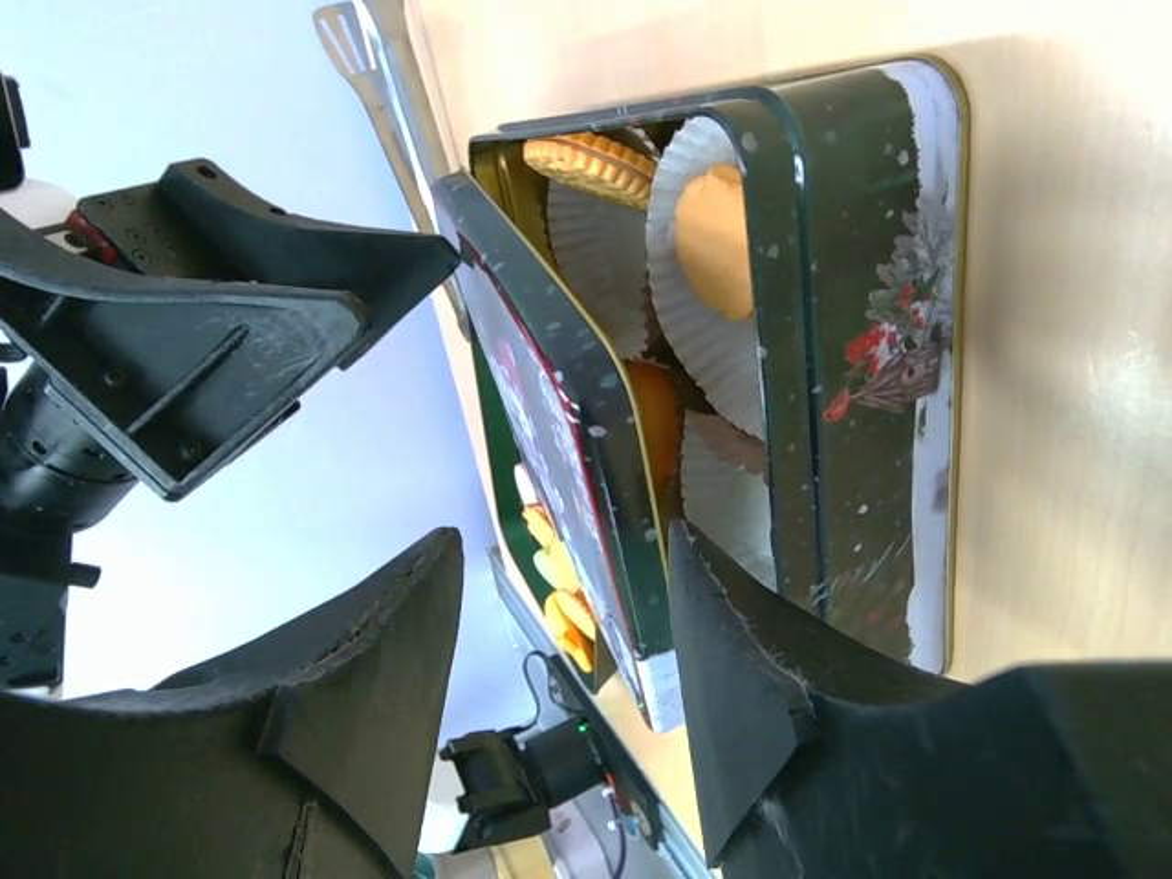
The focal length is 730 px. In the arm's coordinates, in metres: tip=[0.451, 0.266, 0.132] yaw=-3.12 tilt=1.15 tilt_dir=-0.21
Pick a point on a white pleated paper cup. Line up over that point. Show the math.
White pleated paper cup: at (715, 347)
Where the gripper would land: (925, 414)
Error right in the image ≈ -0.060 m
Error up in the image ≈ -0.007 m, after correcting for the viewing angle (in raw pixels, the point is above the landing spot)
Image right, in the arm's axes = (cos(yaw), sin(yaw)) = (cos(-3.12), sin(-3.12)) = (-1.000, -0.022)
Image up, in the arm's axes = (-sin(yaw), cos(yaw)) = (0.022, -1.000)
Move = error right · image right + error up · image up = -0.060 · (-1.000, -0.022) + (-0.007) · (0.022, -1.000) = (0.060, 0.008) m
Goal = tip + move = (0.451, 0.266) + (0.060, 0.008) = (0.511, 0.274) m
Length of the move = √(0.060² + 0.008²) = 0.061 m
Lined up before moving (within 0.02 m)? 0.061 ≥ 0.02, so no
